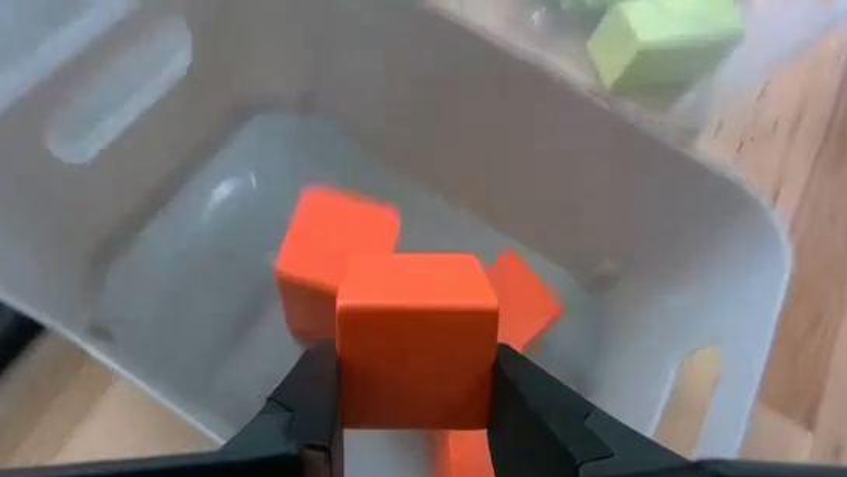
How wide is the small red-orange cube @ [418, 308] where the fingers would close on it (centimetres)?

2.9

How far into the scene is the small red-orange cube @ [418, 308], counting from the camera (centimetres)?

9.0

